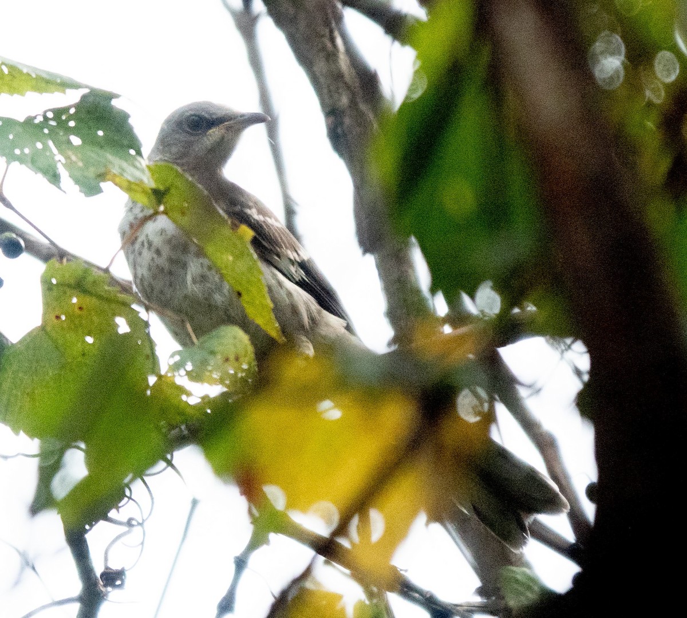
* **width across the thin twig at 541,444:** 0.4 inches
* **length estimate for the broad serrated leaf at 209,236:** 3.1 inches
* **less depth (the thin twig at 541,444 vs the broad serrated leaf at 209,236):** The broad serrated leaf
